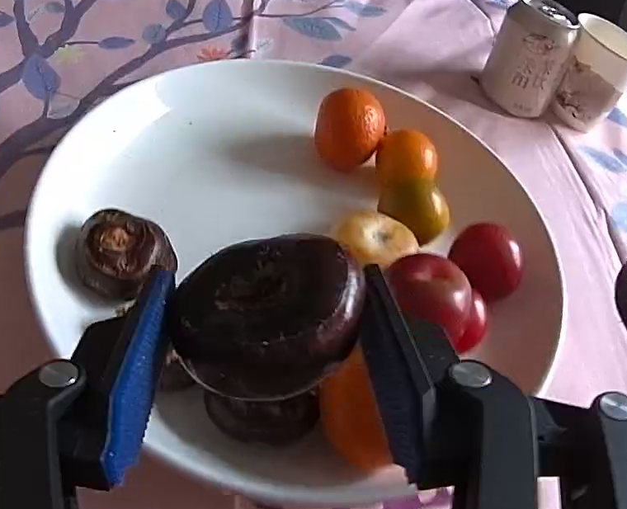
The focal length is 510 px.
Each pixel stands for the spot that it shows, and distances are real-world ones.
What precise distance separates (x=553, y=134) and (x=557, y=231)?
0.377ft

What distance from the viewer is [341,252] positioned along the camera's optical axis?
0.371 feet

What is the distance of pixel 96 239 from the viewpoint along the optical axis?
0.196 m

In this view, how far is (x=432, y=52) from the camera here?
0.419 metres

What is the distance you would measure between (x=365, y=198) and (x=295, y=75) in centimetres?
9.2

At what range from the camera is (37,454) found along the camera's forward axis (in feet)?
0.199

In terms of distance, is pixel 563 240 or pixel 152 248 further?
pixel 563 240

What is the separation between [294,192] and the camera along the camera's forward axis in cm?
27.6

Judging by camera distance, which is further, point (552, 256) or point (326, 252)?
point (552, 256)

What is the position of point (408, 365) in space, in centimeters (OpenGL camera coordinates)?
(1.7, -2.0, -8.9)

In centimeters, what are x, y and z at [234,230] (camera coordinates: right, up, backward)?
(-3.9, 1.2, -25.1)

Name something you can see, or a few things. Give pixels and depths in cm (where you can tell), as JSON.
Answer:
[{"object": "paper cup", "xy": [601, 72], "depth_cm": 34.2}, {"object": "dark water chestnut", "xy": [271, 299]}, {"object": "white plate", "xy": [186, 139], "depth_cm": 27.3}, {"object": "drink can", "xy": [530, 55], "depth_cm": 34.2}]

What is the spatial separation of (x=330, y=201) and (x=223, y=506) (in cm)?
16.8

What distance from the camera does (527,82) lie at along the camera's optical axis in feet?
1.176

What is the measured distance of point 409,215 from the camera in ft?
0.800

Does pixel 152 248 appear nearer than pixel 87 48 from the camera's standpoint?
Yes

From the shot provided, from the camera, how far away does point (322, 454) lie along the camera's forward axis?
7.07 inches

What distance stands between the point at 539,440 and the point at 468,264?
6.40 inches
